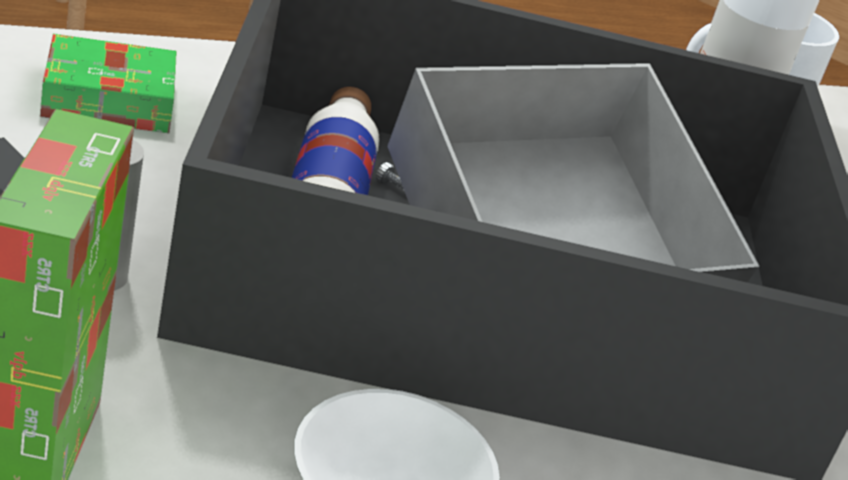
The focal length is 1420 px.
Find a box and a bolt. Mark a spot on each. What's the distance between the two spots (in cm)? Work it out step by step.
Box: pixel (110, 82), depth ≈ 98.8 cm
Bolt: pixel (388, 175), depth ≈ 100.2 cm
Gap across the image ≈ 20.3 cm
Depth gap = 100.2 - 98.8 = 1.4 cm
Total distance = sqrt(gap across the image^2 + depth gap^2) = sqrt(20.3^2 + 1.4^2) = 20.3 cm
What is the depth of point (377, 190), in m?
0.999
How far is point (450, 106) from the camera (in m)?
0.945
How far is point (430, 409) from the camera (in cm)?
78.1
